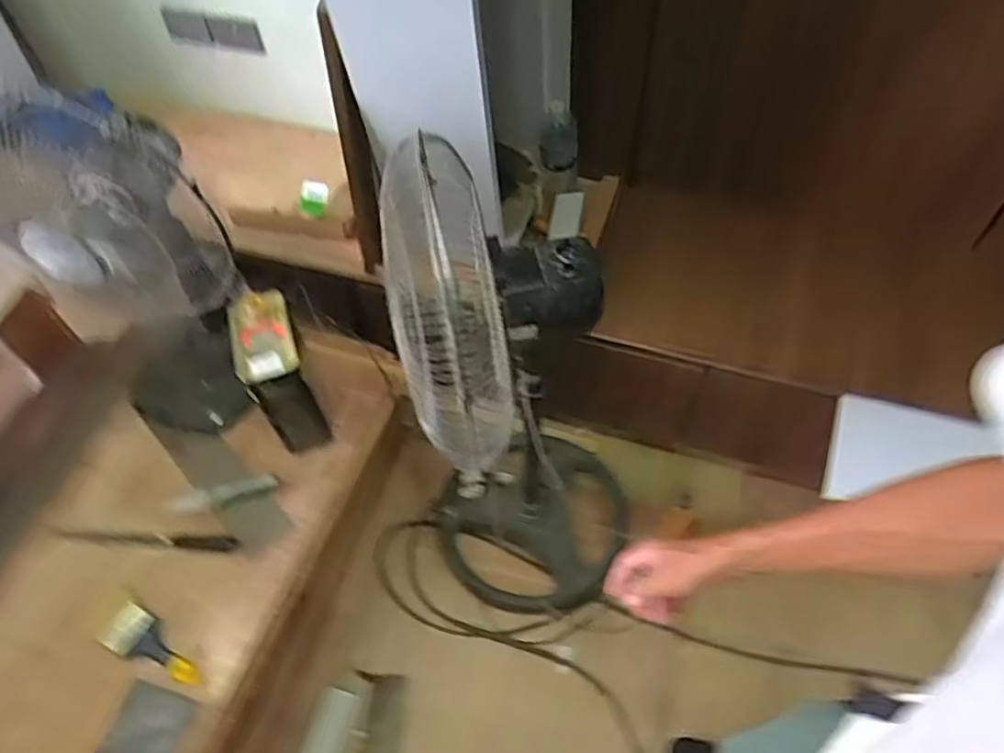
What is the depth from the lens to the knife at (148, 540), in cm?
107.7
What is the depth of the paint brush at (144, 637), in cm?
99.4
